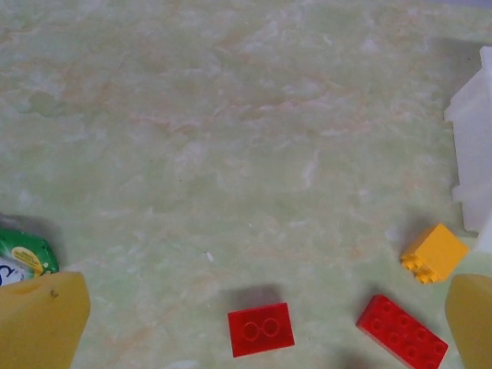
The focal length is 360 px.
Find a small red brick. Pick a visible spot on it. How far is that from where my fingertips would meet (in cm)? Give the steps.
Where the fingertips would meet: pixel (266, 269), depth: about 9.5 cm
Small red brick: pixel (261, 328), depth: about 28.1 cm
Ahead = object depth - fingertip depth = 28.1 - 9.5 = 18.6 cm
Right of the fingertips: about -0.2 cm
Down from the fingertips: about 10.5 cm
Straight-line distance = sqrt(ahead^2 + right^2 + down^2) = sqrt(18.6^2 + (-0.2)^2 + 10.5^2) = 21.4 cm
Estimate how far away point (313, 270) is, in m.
0.321
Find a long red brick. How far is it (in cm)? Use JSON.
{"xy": [401, 334], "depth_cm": 28.5}
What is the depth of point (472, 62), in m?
0.425
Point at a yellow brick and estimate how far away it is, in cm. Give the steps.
Position in the image: (435, 253)
Edge pixels: (414, 276), (454, 234)
Span in the image = sqrt((454 - 414)^2 + (276 - 234)^2) = 58 px
Actual span: about 5.0 cm
Depth = focal length * actual span / span in the image = 360 * 5.0 / 58 = 31.0 cm
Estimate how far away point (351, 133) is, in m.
0.377
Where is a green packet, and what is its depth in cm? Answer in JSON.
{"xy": [5, 253], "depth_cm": 29.7}
